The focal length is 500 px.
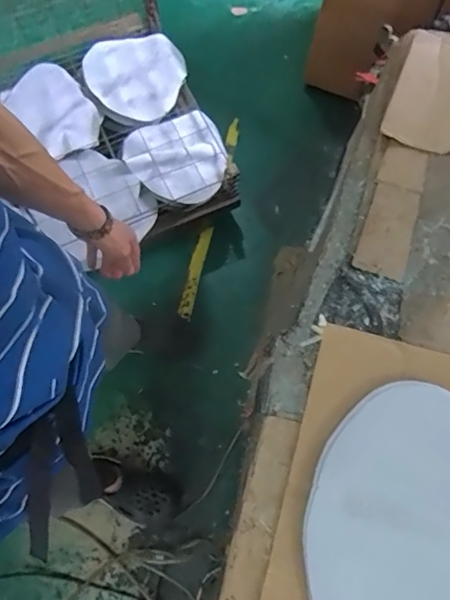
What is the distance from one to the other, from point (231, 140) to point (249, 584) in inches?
58.53

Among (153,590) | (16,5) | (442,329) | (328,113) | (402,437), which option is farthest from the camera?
(328,113)

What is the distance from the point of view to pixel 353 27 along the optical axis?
160.2cm

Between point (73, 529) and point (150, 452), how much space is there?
0.896 ft

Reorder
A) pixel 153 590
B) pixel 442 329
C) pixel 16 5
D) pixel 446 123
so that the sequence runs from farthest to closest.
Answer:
1. pixel 16 5
2. pixel 153 590
3. pixel 446 123
4. pixel 442 329

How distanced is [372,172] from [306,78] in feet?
3.897

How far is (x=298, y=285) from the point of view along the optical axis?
1.541 m

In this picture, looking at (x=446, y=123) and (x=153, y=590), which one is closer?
(x=446, y=123)

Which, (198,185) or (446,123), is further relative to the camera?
(198,185)

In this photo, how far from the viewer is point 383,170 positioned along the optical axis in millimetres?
849

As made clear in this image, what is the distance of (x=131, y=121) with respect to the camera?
5.036 ft

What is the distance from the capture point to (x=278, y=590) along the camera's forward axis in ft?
2.042

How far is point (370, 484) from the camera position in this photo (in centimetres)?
62.6

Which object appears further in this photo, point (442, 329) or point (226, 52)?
point (226, 52)

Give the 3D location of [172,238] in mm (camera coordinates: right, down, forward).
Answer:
(-172, -202, 1661)

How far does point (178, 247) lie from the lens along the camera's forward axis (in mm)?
1657

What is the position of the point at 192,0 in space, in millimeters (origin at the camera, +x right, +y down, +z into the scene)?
(-133, -1242, 2105)

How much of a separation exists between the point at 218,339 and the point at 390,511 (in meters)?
0.955

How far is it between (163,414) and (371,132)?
940mm

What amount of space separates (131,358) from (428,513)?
1035 mm

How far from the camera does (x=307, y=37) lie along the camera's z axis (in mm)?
1921

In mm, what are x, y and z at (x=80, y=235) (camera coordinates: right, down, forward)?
(-209, -94, 735)

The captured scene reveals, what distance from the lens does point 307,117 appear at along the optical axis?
1.877 meters
